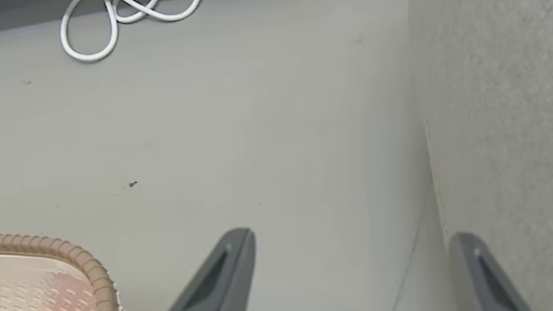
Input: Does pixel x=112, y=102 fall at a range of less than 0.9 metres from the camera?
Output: yes
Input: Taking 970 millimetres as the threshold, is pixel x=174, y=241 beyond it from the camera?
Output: no
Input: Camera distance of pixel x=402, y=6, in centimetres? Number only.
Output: 62.7
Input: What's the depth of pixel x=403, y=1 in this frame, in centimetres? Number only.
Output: 63.1
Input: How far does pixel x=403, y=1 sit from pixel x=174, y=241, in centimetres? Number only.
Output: 40.5
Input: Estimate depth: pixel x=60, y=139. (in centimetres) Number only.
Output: 60.0
